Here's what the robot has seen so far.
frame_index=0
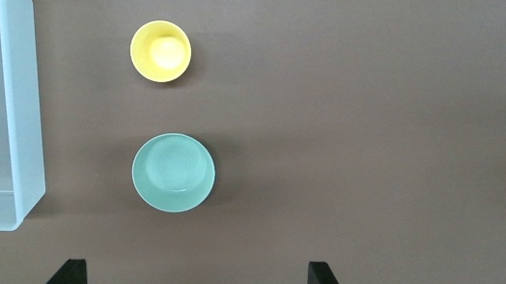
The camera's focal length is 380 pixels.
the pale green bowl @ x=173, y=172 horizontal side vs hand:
left
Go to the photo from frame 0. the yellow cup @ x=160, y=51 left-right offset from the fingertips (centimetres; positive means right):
-8.1
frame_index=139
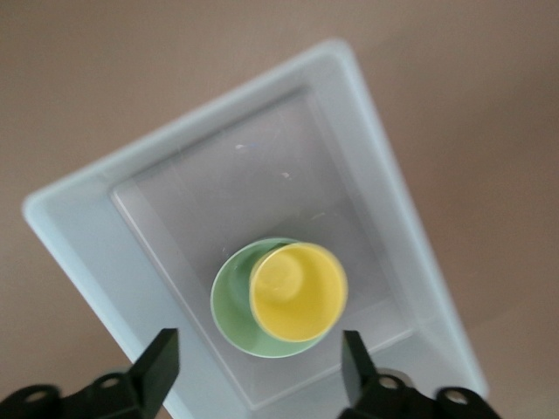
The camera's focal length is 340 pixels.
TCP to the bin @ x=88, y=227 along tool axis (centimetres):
11.0
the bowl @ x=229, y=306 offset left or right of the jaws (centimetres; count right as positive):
-4.3
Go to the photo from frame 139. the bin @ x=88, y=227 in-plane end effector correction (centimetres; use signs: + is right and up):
-14.5, 4.1
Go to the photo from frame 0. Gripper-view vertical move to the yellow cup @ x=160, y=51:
up
